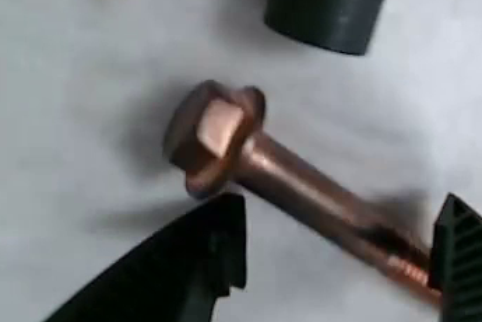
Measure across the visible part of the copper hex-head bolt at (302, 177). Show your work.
True span ≈ 5.9 cm
Opposite edges: (172, 118), (413, 228)
Span in pixels = sqrt((413 - 172)^2 + (228 - 118)^2) = 265 px
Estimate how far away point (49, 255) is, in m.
0.136
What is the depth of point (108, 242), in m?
0.137
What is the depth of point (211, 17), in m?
0.124
